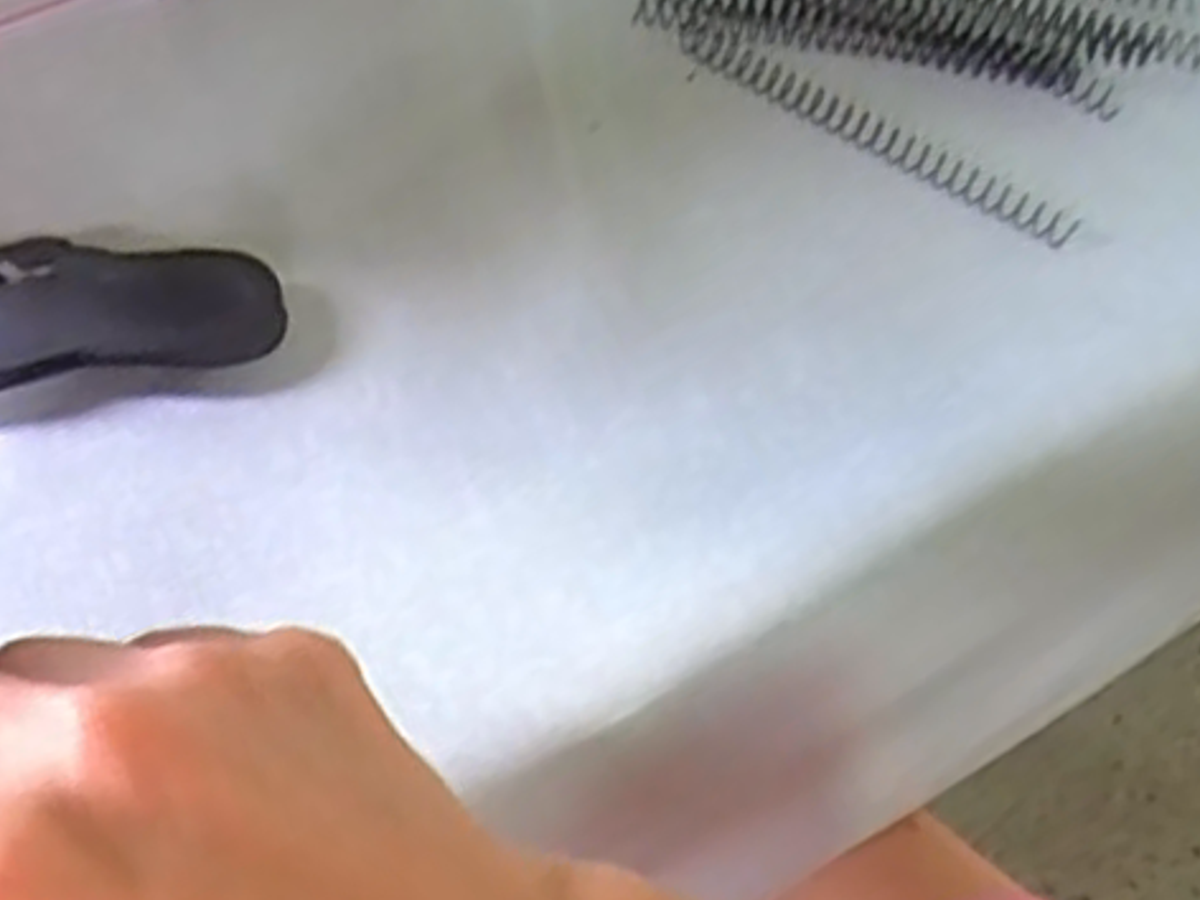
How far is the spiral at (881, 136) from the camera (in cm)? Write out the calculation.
Edge pixels: (678, 30), (1072, 239)
Physical size ≈ 15.8 cm
Size in the image = sqrt((1072 - 678)^2 + (239 - 30)^2) = 446 px
Focal length ≈ 1450 px
Depth = focal length * physical size / size in the image = 1450 * 15.8 / 446 = 51.4 cm
